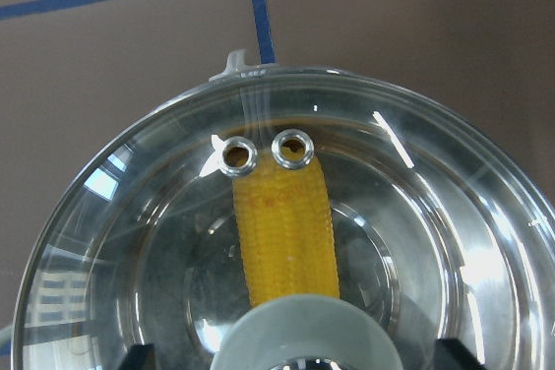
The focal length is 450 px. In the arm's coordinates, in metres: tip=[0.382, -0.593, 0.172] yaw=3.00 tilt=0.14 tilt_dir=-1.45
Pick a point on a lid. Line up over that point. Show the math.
Lid: at (453, 248)
Where the gripper would land: (291, 349)
Error right in the image ≈ 0.089 m
Error up in the image ≈ 0.026 m
Image right, in the arm's axes = (cos(yaw), sin(yaw)) = (cos(3.00), sin(3.00)) = (-0.990, 0.141)
Image up, in the arm's axes = (-sin(yaw), cos(yaw)) = (-0.141, -0.990)
Move = error right * image right + error up * image up = 0.089 * (-0.990, 0.141) + 0.026 * (-0.141, -0.990) = (-0.092, -0.013) m
New position = tip + move = (0.382, -0.593) + (-0.092, -0.013) = (0.290, -0.606) m
Length of the move = sqrt((-0.092)^2 + (-0.013)^2) = 0.093 m
Lined up before moving (within 0.02 m)? 0.093 >= 0.02, so no
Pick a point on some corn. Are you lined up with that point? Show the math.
Corn: at (281, 204)
Where the gripper would land: (291, 349)
Error right in the image ≈ -0.002 m
Error up in the image ≈ 0.051 m
Image right, in the arm's axes = (cos(yaw), sin(yaw)) = (cos(3.00), sin(3.00)) = (-0.990, 0.141)
Image up, in the arm's axes = (-sin(yaw), cos(yaw)) = (-0.141, -0.990)
Move = error right * image right + error up * image up = -0.002 * (-0.990, 0.141) + 0.051 * (-0.141, -0.990) = (-0.005, -0.051) m
New position = tip + move = (0.382, -0.593) + (-0.005, -0.051) = (0.377, -0.644) m
Length of the move = sqrt((-0.005)^2 + (-0.051)^2) = 0.051 m
Lined up (within 0.02 m)? 0.051 >= 0.02, so no
